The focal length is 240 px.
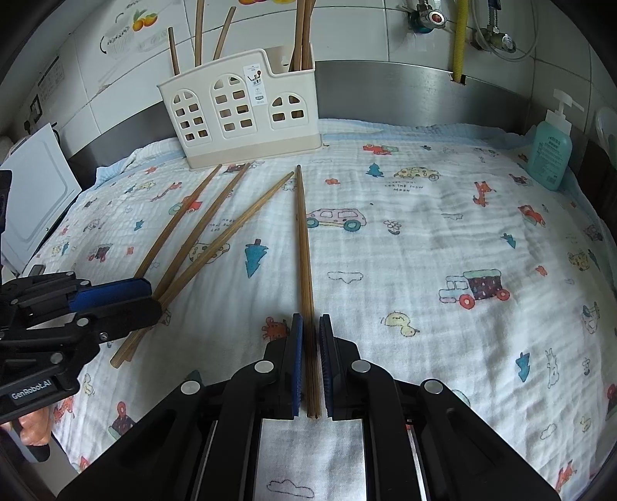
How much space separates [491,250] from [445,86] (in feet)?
1.04

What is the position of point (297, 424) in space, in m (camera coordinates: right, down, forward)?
(-0.005, 0.078, 0.095)

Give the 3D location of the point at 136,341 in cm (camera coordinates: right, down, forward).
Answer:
(-12.2, 5.6, 13.0)

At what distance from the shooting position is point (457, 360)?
0.10 metres

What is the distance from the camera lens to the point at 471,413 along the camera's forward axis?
0.05 m

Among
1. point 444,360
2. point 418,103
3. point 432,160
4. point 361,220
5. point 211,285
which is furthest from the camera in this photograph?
point 418,103

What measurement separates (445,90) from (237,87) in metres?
0.33

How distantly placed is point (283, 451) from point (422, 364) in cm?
8.3

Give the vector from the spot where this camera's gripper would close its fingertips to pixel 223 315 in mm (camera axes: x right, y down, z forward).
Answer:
(-53, -3, 9)

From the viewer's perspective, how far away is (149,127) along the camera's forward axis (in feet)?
1.14

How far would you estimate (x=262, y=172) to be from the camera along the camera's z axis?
25.0 centimetres

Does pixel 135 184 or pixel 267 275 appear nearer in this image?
pixel 267 275

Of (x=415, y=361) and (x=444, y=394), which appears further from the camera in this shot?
(x=415, y=361)

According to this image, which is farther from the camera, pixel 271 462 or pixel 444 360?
pixel 444 360

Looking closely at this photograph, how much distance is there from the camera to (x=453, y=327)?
0.12m

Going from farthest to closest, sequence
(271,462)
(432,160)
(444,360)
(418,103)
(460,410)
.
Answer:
(418,103) > (432,160) > (444,360) > (271,462) > (460,410)

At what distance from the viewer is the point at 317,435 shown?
9.0 cm

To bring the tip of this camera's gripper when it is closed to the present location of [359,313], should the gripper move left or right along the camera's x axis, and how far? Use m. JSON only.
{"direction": "right", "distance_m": 0.029}

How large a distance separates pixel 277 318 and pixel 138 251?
169mm

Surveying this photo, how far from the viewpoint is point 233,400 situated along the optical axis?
0.06 m

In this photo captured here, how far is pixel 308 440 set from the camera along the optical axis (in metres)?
0.09

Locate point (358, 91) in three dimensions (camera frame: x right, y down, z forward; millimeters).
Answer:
(81, -272, 302)

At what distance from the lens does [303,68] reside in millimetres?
193

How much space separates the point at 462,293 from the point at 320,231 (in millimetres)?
111

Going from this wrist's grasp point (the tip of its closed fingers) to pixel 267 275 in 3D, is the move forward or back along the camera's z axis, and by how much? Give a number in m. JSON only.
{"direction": "forward", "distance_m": 0.026}

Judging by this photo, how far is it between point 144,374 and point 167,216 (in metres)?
0.17

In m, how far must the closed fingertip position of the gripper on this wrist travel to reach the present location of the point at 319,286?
0.03
